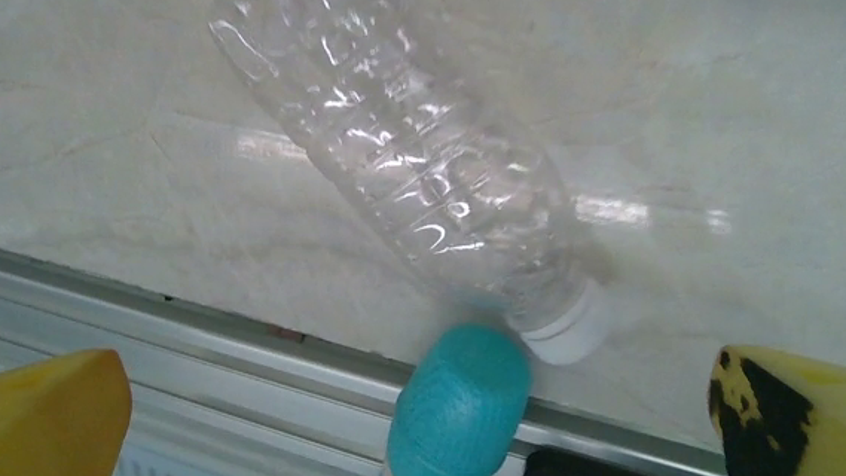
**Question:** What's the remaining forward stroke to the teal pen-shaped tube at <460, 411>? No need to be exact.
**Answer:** around 7 cm

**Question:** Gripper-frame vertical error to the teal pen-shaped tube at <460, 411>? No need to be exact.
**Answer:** down by 9 cm

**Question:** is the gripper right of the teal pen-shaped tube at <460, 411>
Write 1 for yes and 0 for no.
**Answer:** 0

